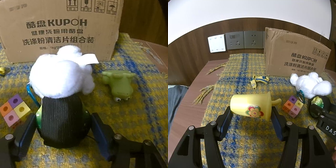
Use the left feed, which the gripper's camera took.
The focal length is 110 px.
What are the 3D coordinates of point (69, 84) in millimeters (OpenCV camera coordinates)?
(-11, 1, 84)

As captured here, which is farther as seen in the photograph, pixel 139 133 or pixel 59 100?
pixel 139 133

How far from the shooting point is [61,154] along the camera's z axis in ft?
0.377

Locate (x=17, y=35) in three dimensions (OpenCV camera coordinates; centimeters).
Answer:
(-11.7, -9.2, 16.0)

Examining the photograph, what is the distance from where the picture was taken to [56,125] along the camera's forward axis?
86mm

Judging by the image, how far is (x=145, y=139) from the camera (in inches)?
5.37

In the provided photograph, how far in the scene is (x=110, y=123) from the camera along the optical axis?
0.150m

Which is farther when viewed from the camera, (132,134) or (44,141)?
(132,134)

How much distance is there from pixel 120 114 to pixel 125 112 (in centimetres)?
1.1

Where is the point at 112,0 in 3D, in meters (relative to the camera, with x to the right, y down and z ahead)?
(0.052, -0.131, 0.134)

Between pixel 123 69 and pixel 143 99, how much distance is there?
81 millimetres

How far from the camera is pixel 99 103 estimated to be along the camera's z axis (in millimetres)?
168

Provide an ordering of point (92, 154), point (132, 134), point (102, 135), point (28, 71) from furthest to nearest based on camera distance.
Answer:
point (28, 71) → point (132, 134) → point (92, 154) → point (102, 135)

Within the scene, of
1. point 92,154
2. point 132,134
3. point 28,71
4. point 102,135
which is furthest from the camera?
point 28,71

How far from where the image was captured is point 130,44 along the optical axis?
31.4 cm

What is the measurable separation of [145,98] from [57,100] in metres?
0.165

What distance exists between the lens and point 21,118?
4.82 inches

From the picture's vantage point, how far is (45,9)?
0.136 metres

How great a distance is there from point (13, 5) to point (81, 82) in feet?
0.543

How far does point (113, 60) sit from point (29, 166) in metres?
0.252

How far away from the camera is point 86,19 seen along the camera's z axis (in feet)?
0.522

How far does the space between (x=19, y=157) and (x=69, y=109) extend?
5.6 centimetres

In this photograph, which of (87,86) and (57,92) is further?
(87,86)
